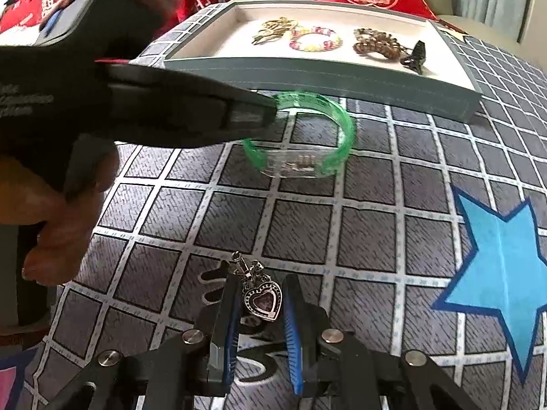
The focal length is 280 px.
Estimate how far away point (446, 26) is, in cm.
52.9
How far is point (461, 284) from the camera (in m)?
0.120
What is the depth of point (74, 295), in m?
0.141
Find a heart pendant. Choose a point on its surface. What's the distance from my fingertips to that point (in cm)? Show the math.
Where the fingertips would meet: at (262, 290), depth ≈ 12.9 cm
Heart pendant: at (263, 300), depth ≈ 12.5 cm
Forward = object depth - fingertip depth = 12.5 - 12.9 = -0.4 cm
Right of the fingertips ≈ 0.1 cm
Down from the fingertips ≈ 0.4 cm
Straight-line distance = √(forward² + right² + down²) = √((-0.4)² + 0.1² + 0.4²) = 0.6 cm
